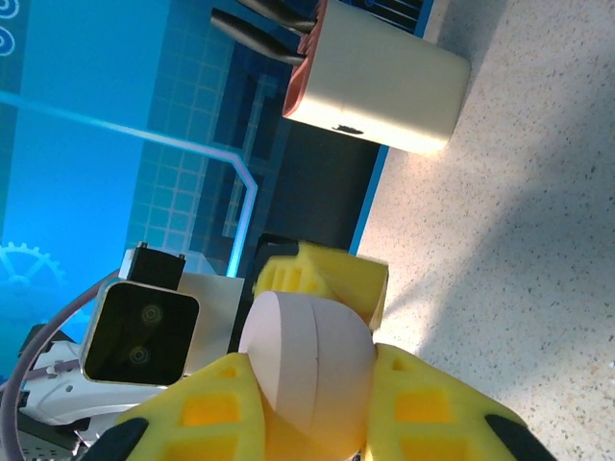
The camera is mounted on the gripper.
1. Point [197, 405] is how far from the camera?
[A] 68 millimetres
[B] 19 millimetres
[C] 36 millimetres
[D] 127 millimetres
A
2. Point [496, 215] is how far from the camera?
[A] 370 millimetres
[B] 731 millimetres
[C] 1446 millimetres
A
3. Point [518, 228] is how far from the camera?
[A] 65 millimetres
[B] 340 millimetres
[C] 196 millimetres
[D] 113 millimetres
B
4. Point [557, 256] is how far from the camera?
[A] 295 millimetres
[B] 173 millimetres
A
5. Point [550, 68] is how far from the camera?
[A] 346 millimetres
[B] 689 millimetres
A
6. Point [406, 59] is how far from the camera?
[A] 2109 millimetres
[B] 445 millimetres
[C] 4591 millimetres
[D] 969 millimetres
B
